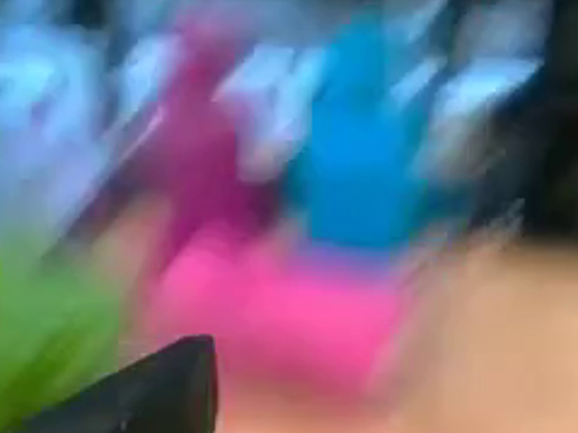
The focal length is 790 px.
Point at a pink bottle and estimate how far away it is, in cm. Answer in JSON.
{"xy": [301, 315], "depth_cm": 44.9}
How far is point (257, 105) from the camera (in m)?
0.514
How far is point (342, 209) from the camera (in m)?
0.507
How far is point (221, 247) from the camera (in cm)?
46.7
